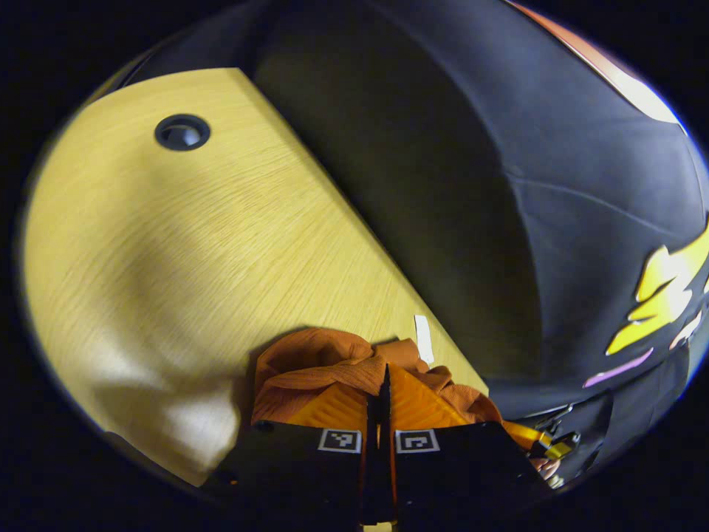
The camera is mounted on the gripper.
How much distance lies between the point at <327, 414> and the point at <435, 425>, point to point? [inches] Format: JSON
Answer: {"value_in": 1.8}
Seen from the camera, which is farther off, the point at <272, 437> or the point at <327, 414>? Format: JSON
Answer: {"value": "point at <327, 414>"}
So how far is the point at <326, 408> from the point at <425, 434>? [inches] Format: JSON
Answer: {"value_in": 1.8}
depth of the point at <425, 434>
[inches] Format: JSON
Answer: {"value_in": 2.3}
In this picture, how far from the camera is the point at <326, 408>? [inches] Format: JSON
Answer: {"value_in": 3.4}
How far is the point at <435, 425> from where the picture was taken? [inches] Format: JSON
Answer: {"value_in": 2.7}
